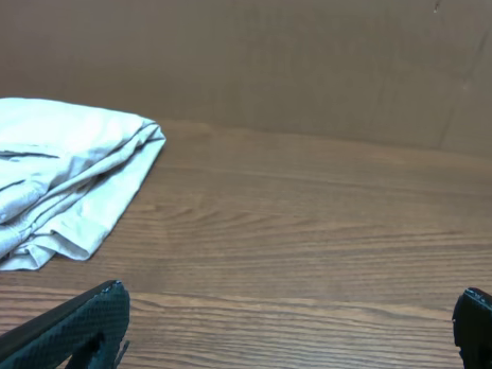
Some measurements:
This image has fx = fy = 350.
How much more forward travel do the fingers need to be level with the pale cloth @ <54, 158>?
approx. 0.252 m
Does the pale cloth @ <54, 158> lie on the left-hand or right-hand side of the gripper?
left
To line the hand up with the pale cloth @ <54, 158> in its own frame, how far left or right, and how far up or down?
0.247 m left / 0.063 m down
